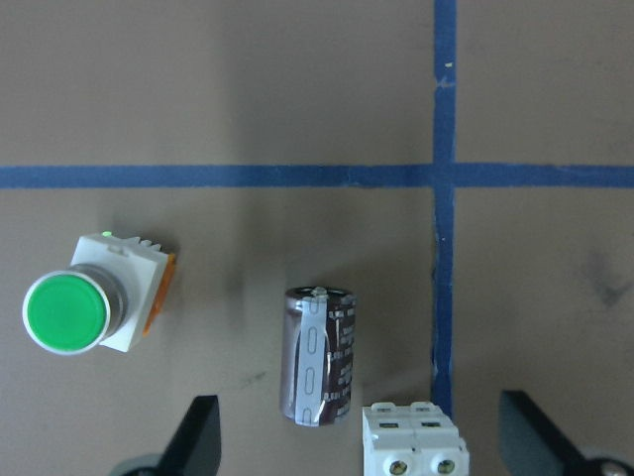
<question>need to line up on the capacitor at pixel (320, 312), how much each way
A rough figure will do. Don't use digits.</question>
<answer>One centimetre left and three centimetres up</answer>
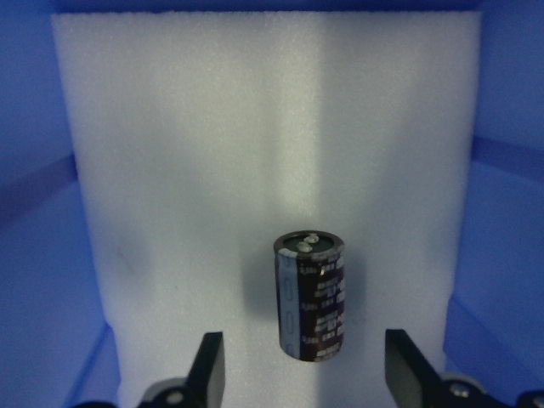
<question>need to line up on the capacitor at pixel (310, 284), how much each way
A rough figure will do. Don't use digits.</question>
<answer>Zero centimetres right and two centimetres up</answer>
